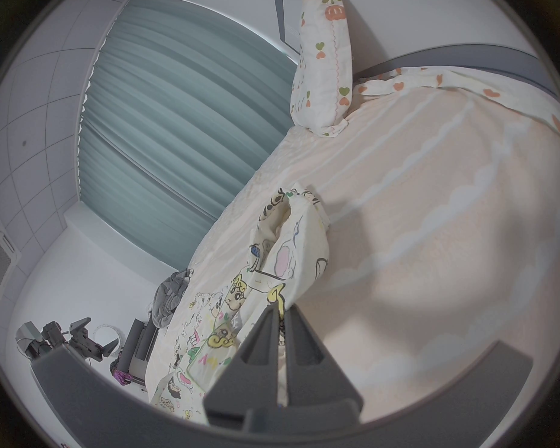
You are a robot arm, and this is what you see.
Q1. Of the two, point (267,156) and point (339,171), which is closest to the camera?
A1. Point (339,171)

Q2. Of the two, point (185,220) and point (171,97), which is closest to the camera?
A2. Point (171,97)

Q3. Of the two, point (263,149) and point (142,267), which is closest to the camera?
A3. Point (263,149)

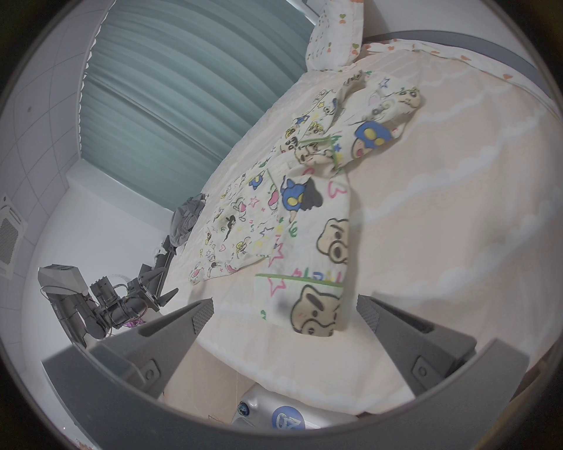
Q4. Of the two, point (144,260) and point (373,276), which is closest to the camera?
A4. Point (373,276)

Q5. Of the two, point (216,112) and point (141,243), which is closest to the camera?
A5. Point (216,112)

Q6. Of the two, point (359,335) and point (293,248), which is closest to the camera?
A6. Point (359,335)

